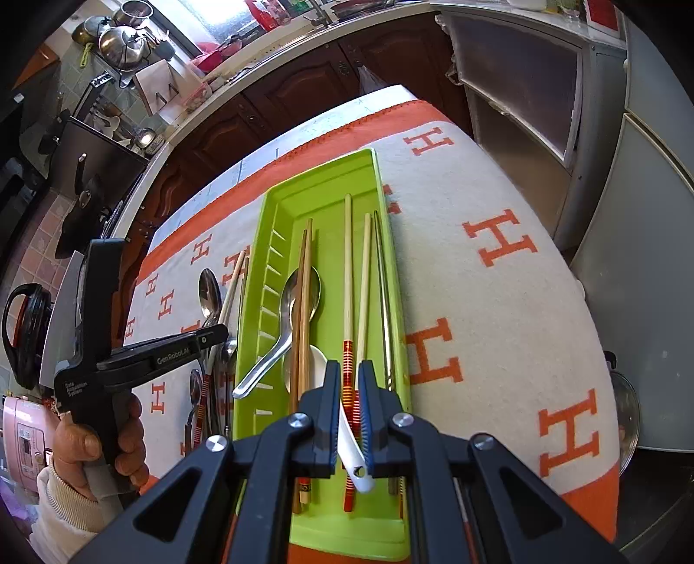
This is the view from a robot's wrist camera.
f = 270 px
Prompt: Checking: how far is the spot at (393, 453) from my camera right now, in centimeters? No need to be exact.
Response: 7

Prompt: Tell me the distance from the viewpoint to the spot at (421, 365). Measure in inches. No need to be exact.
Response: 7

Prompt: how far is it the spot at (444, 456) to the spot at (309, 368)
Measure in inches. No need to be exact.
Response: 5

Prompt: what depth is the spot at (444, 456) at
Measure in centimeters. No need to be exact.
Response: 6

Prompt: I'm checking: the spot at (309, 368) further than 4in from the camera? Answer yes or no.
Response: yes

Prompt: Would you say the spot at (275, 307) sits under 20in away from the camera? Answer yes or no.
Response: yes

